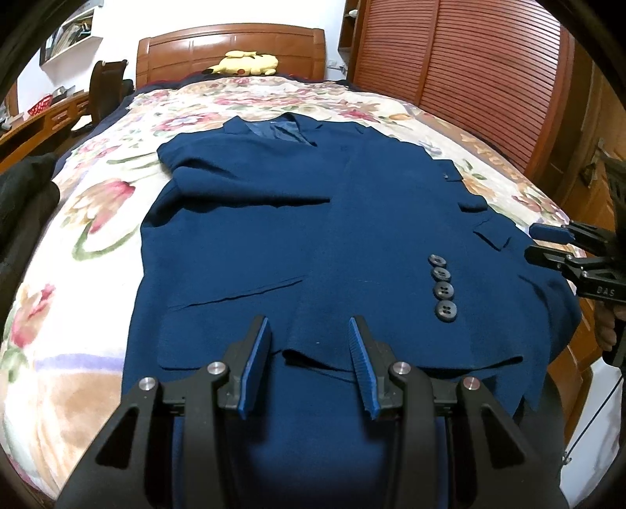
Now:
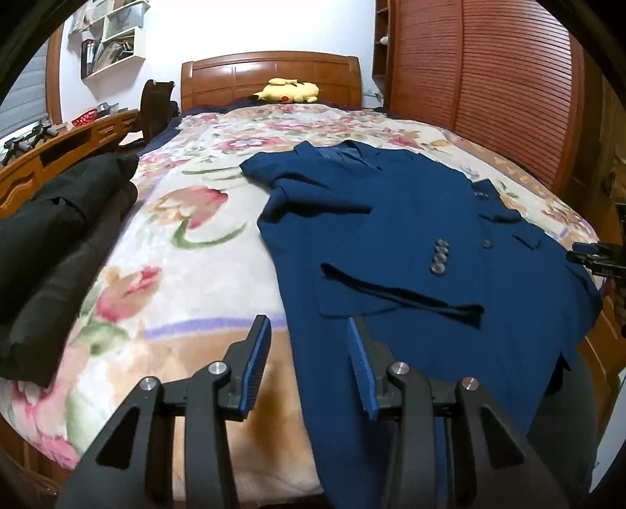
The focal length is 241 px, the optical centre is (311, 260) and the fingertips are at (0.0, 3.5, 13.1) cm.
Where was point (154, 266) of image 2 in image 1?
[51, 284]
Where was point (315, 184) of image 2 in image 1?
[214, 170]
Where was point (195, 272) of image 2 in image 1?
[82, 290]
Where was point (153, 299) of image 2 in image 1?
[44, 324]
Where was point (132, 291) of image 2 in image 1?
[32, 314]
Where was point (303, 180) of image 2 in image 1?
[201, 166]
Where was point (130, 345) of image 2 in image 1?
[29, 376]
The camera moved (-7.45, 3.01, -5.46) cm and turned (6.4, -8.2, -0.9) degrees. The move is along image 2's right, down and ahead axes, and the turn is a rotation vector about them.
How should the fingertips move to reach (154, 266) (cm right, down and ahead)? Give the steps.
In image 1: (51, 284)
Lens distortion: too large to triangulate
Depth ≈ 22.0 cm
Right of the camera ≈ -16.9 cm
Down from the camera ≈ 0.7 cm
Offset = (right, down, depth) - fingertips = (-16.9, 0.7, 22.0) - (0.0, 3.5, 13.1) = (-16.9, -2.8, 8.9) cm
Between the fingers? no
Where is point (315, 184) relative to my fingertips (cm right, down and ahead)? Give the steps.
In image 1: (214, 170)
Lens distortion: too large to triangulate
Depth ≈ 32.3 cm
Right of the camera ≈ 0.6 cm
Down from the camera ≈ -10.6 cm
Offset = (right, down, depth) - fingertips = (0.6, -10.6, 32.3) - (0.0, 3.5, 13.1) = (0.6, -14.1, 19.2) cm
Between the fingers? no
